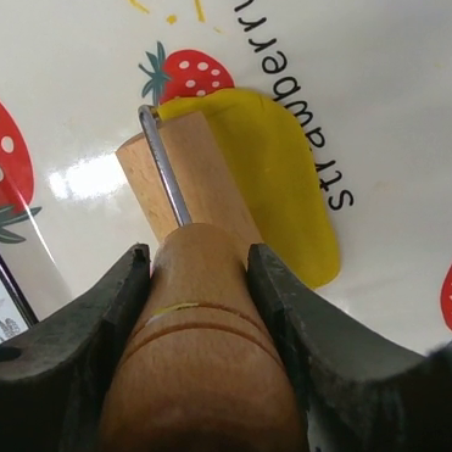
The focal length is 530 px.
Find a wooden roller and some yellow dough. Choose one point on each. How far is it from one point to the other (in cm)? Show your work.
Wooden roller: pixel (200, 412), depth ≈ 7.5 cm
Yellow dough: pixel (257, 132), depth ≈ 23.2 cm
Gap across the image ≈ 6.2 cm
Depth gap = 23.2 - 7.5 = 15.7 cm
Total distance = sqrt(gap across the image^2 + depth gap^2) = sqrt(6.2^2 + 15.7^2) = 16.9 cm
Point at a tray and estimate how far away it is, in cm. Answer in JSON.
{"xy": [355, 1], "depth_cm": 21.9}
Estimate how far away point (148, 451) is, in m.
0.075
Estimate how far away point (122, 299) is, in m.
0.104
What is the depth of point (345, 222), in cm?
24.0
